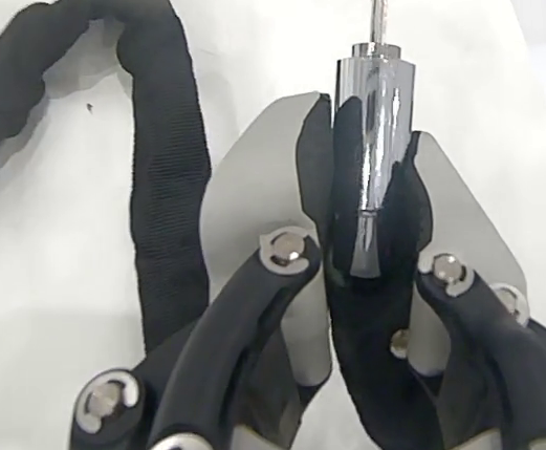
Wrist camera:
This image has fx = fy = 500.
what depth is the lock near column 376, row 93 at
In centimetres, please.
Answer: The lock near column 376, row 93 sits about 11.0 cm away.
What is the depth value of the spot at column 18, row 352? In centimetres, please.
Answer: 19.0 cm from the camera.
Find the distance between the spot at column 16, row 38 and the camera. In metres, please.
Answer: That's 0.200 m.
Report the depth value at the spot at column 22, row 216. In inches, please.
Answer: The depth is 7.9 in.
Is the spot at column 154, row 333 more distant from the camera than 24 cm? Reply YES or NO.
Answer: NO
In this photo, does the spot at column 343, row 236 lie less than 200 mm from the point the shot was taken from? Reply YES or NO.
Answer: YES
